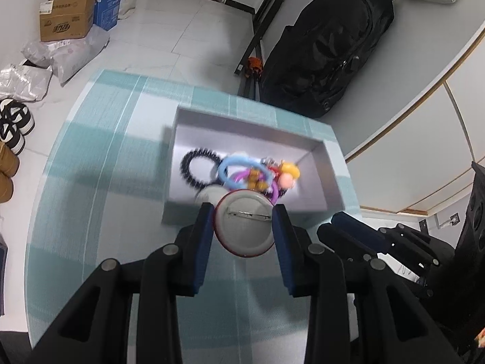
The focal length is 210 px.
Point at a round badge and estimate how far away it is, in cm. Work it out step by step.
Position in the image: (243, 216)
Endpoints: (242, 189), (244, 257)
Span in the image = √((244 − 242)² + (257 − 189)²) = 68 px
True span ≈ 4.1 cm
Distance from the camera = focal length × true span ÷ span in the image = 210 × 4.1 ÷ 68 = 12.7 cm
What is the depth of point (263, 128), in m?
0.226
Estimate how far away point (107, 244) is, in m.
0.146
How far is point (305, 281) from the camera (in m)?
0.065
